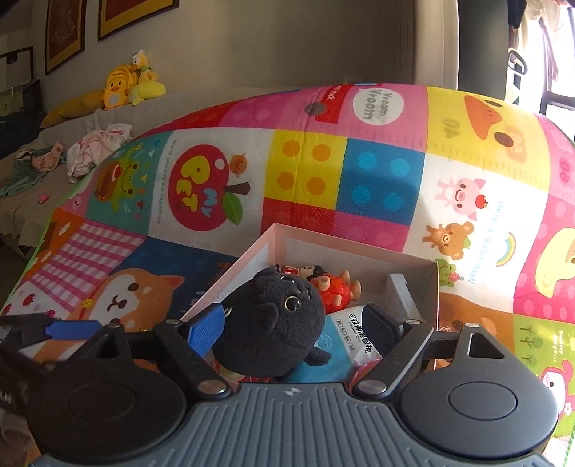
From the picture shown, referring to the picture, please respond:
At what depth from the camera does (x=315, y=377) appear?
178 mm

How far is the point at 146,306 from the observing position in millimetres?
292

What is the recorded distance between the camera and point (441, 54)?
394 mm

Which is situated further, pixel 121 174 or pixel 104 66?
pixel 104 66

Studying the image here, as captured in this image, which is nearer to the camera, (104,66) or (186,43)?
(186,43)

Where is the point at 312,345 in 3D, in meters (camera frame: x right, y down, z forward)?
(0.016, 0.074, 0.168)

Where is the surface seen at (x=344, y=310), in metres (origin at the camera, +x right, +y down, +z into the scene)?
(0.052, 0.070, 0.236)

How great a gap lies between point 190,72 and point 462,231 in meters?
1.323

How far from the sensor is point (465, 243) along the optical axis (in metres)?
0.303

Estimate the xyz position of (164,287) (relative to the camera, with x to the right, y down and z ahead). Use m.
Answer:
(-0.161, 0.069, 0.323)

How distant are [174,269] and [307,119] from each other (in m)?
0.275

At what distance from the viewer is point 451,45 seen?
377 mm

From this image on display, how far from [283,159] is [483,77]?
0.722m

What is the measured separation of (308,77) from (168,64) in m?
0.738

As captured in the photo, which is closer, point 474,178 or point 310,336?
point 310,336

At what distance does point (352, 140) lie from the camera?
32.1 centimetres

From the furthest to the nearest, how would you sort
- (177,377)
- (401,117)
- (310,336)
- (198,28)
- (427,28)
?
(198,28) > (427,28) > (401,117) > (310,336) > (177,377)

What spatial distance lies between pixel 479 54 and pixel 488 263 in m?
0.680

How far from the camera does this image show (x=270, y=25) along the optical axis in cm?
92.8

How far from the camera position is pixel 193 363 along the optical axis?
65 millimetres

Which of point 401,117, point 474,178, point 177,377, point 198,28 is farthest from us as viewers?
point 198,28

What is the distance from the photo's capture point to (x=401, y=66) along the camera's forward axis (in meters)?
0.585

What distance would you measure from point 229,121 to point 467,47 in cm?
72.3
